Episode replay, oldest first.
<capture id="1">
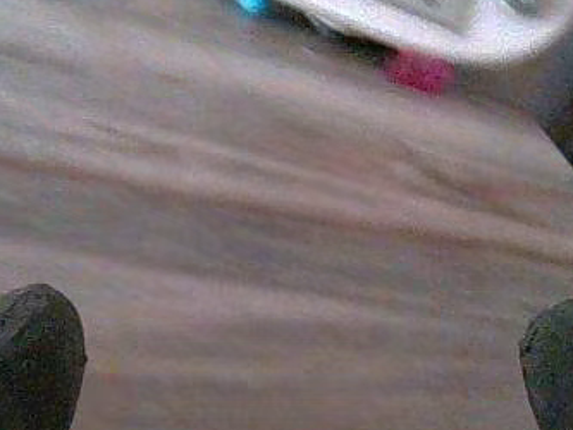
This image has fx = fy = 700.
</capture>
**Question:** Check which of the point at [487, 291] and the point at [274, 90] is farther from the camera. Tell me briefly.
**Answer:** Probably the point at [274, 90].

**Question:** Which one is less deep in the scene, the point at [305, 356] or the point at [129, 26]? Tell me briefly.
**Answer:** The point at [305, 356] is nearer the lens.

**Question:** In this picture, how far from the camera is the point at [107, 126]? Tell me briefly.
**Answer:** I'd estimate 23.5 centimetres.

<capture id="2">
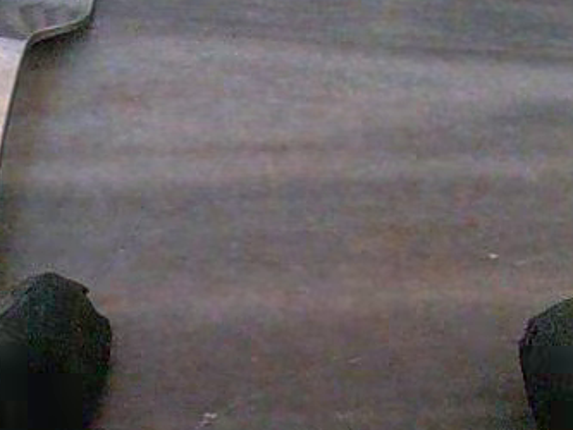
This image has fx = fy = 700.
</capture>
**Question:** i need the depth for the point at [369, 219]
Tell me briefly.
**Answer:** Approximately 12.5 centimetres.

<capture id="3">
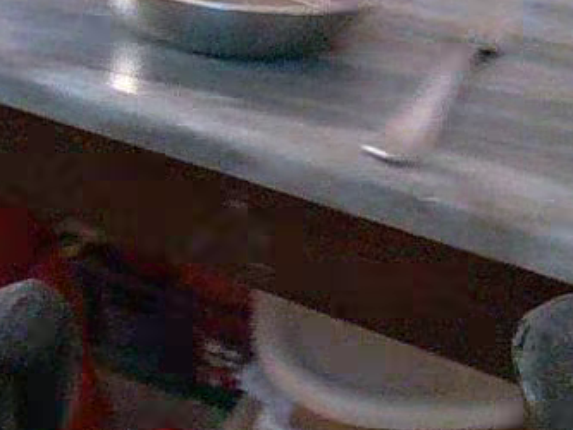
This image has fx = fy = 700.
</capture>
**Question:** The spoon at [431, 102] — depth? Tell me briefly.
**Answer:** The camera is 30.6 centimetres from the spoon at [431, 102].

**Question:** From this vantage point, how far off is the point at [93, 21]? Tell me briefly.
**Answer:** I'd say 35.6 centimetres.

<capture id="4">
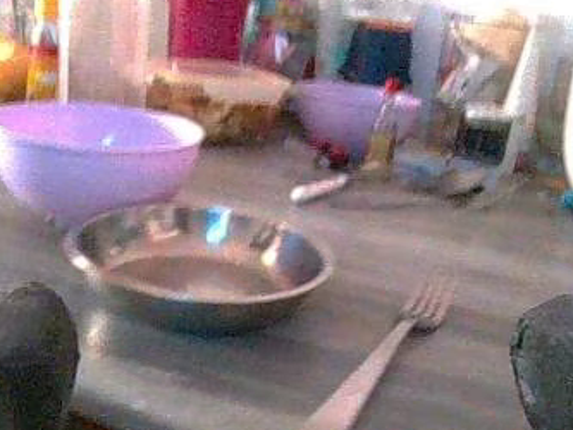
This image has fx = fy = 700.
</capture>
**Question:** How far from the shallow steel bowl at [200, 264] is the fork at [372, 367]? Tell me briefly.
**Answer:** Looks like 12.6 centimetres.

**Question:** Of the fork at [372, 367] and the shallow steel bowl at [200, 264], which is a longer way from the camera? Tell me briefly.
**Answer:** That would be the shallow steel bowl.

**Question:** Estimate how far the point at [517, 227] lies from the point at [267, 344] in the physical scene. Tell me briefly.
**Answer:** ~33.9 centimetres

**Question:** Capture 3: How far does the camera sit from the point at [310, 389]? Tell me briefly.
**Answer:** The depth is 69.7 centimetres.

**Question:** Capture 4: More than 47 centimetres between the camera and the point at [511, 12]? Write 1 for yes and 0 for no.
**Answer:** 1

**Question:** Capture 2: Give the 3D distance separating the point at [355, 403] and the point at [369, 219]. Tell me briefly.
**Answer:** Roughly 3.6 centimetres in a straight line.

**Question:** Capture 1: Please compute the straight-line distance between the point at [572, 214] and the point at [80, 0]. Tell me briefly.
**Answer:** I get 24.2 centimetres.

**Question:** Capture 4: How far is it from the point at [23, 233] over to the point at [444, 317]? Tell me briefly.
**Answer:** ~26.5 centimetres

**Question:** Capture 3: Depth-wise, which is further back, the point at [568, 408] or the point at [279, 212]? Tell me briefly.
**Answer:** It's the point at [279, 212].

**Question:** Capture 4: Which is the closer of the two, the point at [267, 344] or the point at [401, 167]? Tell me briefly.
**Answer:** The nearer one is the point at [267, 344].

